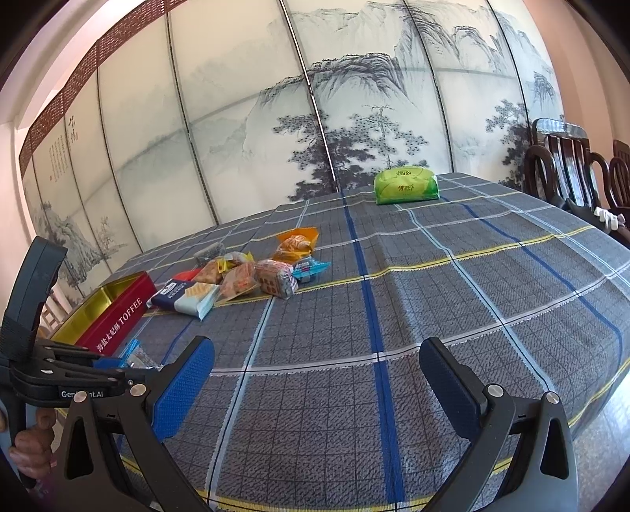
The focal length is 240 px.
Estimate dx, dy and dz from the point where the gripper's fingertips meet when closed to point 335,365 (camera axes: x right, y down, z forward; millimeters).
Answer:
(13, 33, 32)

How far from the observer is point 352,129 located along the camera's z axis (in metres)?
0.74

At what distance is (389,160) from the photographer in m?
0.80

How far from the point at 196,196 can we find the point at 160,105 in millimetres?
459

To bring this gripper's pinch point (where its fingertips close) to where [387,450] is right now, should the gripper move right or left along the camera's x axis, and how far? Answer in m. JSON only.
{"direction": "right", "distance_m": 0.036}

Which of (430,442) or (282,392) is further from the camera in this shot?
(282,392)

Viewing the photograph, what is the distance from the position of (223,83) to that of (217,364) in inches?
36.79

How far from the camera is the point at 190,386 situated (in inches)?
3.03

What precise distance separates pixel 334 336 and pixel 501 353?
129mm

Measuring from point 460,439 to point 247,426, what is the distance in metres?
0.13

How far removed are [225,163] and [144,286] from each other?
64.1 centimetres

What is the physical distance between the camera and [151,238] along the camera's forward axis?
96.5 centimetres

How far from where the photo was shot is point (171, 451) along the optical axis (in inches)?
4.31

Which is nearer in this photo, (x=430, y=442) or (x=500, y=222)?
(x=430, y=442)

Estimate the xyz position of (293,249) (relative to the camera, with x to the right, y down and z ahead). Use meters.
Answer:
(-0.029, -0.024, 0.322)

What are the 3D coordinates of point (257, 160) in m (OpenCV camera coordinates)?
(-0.213, -0.387, 0.804)

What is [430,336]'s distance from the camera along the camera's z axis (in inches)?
6.24

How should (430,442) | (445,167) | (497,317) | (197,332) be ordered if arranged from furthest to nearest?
(445,167), (197,332), (497,317), (430,442)

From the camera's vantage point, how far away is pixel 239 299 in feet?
0.92

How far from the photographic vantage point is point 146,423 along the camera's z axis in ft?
0.15

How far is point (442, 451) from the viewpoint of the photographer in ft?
0.27

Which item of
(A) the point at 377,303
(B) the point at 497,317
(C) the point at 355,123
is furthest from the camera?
(C) the point at 355,123

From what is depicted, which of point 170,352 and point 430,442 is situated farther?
point 170,352

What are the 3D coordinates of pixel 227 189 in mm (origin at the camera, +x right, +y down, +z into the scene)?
(-341, -300, 858)

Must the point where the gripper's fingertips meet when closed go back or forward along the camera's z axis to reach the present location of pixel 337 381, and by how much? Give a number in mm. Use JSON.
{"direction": "forward", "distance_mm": 20}

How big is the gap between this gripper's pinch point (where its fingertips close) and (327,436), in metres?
0.06

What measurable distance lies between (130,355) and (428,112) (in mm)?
1052
